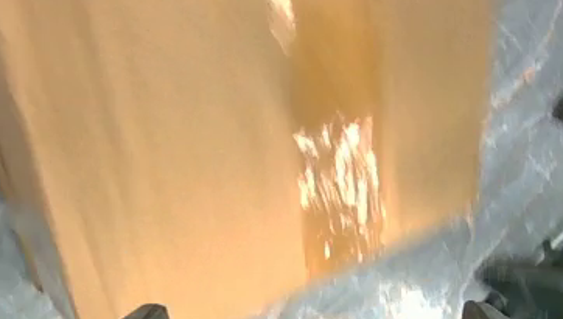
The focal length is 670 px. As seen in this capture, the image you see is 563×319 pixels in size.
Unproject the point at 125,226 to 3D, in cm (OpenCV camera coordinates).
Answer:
(-4.9, 2.1, 21.4)

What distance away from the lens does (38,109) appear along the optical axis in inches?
7.72

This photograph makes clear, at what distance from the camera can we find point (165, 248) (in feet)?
0.737

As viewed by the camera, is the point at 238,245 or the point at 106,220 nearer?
the point at 106,220

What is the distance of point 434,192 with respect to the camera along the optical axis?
0.961 ft

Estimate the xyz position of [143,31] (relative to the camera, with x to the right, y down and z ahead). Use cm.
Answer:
(-4.0, -3.7, 20.6)

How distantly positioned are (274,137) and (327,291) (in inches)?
6.34

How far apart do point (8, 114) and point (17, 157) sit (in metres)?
0.015

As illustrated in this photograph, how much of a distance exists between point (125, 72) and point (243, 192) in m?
0.057

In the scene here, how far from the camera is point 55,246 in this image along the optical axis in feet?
0.683

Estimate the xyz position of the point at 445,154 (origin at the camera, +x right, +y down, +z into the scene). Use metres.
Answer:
(0.072, -0.002, 0.292)

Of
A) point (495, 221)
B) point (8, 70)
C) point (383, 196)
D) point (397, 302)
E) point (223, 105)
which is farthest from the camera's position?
point (495, 221)

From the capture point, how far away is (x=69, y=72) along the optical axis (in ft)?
0.650

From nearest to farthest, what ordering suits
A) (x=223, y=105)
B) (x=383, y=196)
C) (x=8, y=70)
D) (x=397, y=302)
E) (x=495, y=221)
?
(x=8, y=70)
(x=223, y=105)
(x=383, y=196)
(x=397, y=302)
(x=495, y=221)

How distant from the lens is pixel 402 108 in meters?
0.269

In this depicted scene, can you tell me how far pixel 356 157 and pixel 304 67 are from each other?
0.144 ft

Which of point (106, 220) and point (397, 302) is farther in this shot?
point (397, 302)

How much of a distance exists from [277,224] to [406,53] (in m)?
0.083

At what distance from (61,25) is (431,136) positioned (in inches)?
6.08

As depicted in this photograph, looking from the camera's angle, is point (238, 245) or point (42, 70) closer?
point (42, 70)

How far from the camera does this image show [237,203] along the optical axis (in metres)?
0.234

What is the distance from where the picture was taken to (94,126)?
0.202 metres

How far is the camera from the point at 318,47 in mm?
240
